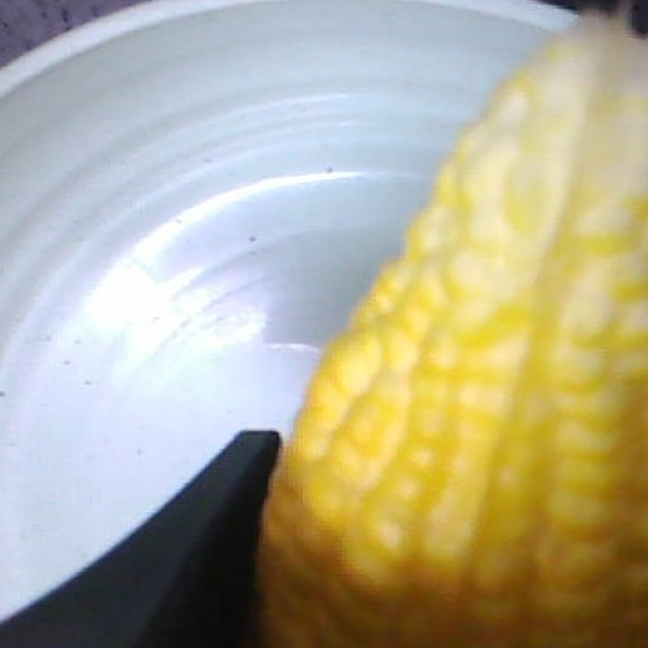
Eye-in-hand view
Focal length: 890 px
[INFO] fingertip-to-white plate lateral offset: Left 54 millimeters
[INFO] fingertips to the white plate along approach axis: 43 millimeters
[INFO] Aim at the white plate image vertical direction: Up
